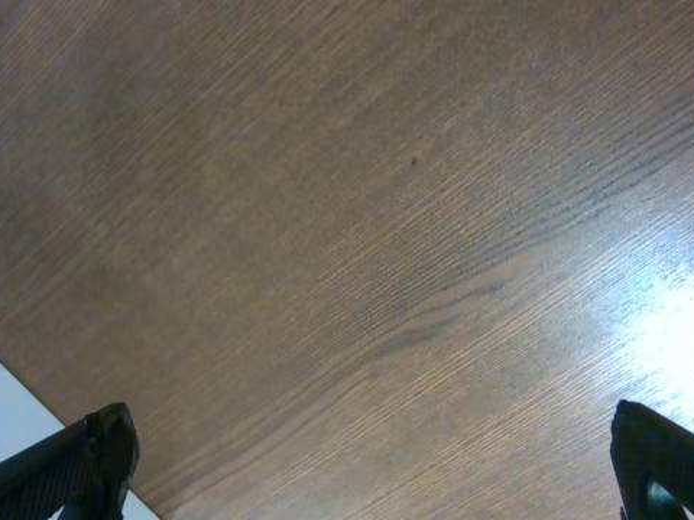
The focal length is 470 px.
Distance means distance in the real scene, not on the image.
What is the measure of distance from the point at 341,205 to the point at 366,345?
9.0 centimetres

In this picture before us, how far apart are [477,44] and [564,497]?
0.291 m

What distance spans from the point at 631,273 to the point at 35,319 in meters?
0.384

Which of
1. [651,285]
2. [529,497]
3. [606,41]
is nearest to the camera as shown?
[606,41]

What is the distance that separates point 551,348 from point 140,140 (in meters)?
0.284

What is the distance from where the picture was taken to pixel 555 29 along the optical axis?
25.4 cm

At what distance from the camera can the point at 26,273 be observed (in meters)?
0.315

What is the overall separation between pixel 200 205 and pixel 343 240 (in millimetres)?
92

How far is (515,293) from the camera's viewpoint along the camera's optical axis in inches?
11.13

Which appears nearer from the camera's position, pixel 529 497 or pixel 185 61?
pixel 185 61

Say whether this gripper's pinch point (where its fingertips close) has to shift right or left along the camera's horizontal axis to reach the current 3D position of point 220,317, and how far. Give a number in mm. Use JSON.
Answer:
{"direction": "left", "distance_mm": 84}

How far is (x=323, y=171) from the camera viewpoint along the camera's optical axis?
0.282 m

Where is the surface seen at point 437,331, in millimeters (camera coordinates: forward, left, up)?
(292, -57, -45)

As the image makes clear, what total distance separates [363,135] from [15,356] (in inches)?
11.04

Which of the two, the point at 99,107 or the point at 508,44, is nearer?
the point at 508,44

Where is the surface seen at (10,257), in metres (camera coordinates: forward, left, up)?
(0.314, 0.222, 0.001)

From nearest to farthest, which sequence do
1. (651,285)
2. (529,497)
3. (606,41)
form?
(606,41) → (651,285) → (529,497)

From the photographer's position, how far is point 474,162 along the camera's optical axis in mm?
271

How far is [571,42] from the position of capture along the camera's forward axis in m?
0.254

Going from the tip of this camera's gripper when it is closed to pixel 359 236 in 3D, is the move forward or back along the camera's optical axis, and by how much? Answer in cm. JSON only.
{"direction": "forward", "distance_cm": 19.1}

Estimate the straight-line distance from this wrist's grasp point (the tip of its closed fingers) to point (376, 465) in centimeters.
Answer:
24.2

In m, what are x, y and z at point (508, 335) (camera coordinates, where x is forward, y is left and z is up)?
(0.288, -0.100, -0.047)

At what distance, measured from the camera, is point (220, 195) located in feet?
0.955

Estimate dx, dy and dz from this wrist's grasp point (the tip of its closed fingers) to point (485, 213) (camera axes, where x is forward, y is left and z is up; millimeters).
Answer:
(181, -79, 62)

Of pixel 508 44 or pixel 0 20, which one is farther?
pixel 0 20

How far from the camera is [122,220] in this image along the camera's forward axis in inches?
11.85

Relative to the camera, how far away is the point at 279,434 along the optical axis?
0.317m
